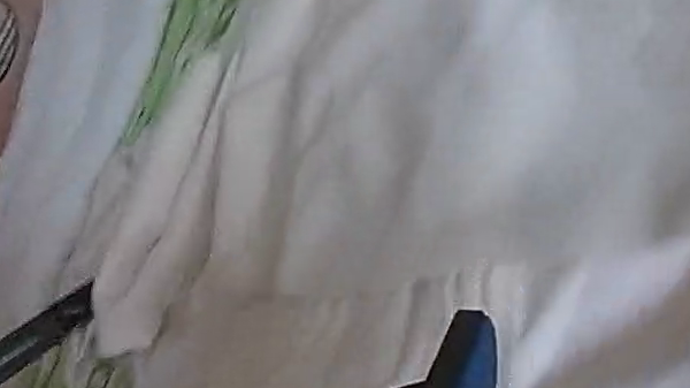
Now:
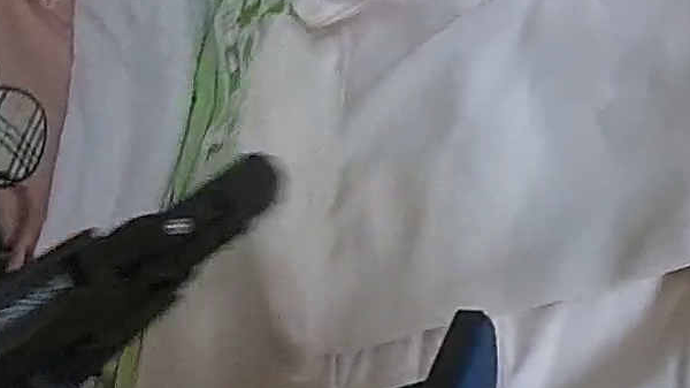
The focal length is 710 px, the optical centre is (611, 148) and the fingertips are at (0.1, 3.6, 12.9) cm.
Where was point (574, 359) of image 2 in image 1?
[594, 326]
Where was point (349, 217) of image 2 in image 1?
[335, 146]
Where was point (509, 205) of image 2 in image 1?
[525, 146]
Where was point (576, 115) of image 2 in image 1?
[608, 49]
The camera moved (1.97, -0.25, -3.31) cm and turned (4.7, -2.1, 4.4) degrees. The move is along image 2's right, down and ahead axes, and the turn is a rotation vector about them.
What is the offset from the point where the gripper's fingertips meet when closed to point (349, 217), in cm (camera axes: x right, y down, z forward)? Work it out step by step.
Same point in image 1: (335, 146)
Lens distortion: too large to triangulate
Depth: about 33.8 cm
Right of the camera: about -13.2 cm
Down from the camera: about 3.5 cm
Offset = (right, down, depth) - fingertips = (-13.2, 3.5, 33.8) - (0.1, 3.6, 12.9) = (-13.3, -0.1, 20.9) cm
Would the fingertips close on that exact spot? no
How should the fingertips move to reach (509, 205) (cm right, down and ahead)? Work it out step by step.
Same point in image 1: (525, 146)
Lens distortion: small
With the camera's turn undone = (525, 146) rotated by (-4.7, 2.1, -4.4) degrees = (553, 210)
Parallax in x = 553 - 509 = 44 px
Pixels from centre = 553 - 611 = -58 px
Depth = (focal length * move right - pixels from centre * move ahead) / parallax = (710 * 1.97 - (-58) * (-3.31)) / 44 = (1398.7 - 191.98) / 44 = 1206.72 / 44 = 27.4 cm
Right of the camera = (x - centre x) * depth / focal length = (509 - 611) * 27.4 / 710 = -3.9 cm
Down from the camera = (y - centre y) * depth / focal length = (205 - 148) * 27.4 / 710 = 2.2 cm
Offset = (right, down, depth) - fingertips = (-3.9, 2.2, 27.4) - (0.1, 3.6, 12.9) = (-4.0, -1.4, 14.5) cm
Would the fingertips close on that exact spot? no
